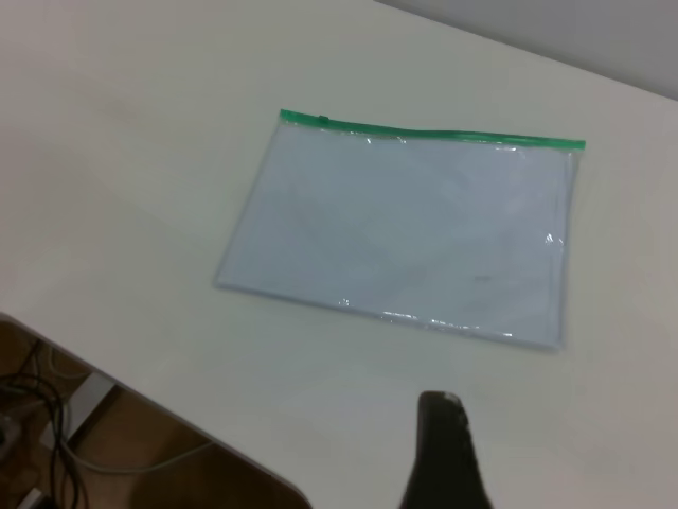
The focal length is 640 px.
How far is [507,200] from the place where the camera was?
0.638 meters

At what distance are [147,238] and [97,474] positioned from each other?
846 mm

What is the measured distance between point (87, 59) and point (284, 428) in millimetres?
518

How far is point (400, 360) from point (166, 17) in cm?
54.0

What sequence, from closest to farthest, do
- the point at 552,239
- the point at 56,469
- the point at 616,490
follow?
1. the point at 616,490
2. the point at 552,239
3. the point at 56,469

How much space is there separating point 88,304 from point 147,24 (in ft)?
1.301

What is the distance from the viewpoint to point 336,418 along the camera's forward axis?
524mm

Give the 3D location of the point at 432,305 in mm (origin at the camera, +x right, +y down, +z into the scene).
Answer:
(89, 41, 577)

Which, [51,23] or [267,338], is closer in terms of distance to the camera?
[267,338]

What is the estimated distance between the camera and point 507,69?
2.430 ft

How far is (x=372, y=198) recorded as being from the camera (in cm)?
64.6

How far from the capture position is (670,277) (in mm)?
584

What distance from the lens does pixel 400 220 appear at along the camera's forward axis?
2.066 feet

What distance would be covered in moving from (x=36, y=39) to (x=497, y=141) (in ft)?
1.866

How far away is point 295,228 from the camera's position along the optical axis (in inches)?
24.78

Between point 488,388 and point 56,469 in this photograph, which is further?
point 56,469

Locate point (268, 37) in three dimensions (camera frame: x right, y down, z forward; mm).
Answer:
(-79, -270, 786)

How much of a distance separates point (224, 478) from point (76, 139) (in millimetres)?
797

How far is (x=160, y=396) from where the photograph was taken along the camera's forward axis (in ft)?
1.775

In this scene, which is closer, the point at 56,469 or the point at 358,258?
the point at 358,258

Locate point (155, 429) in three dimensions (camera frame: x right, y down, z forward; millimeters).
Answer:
(-366, 349, 1332)

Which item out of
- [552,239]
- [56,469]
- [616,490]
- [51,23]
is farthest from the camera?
[56,469]

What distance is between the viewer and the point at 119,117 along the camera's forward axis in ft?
2.364
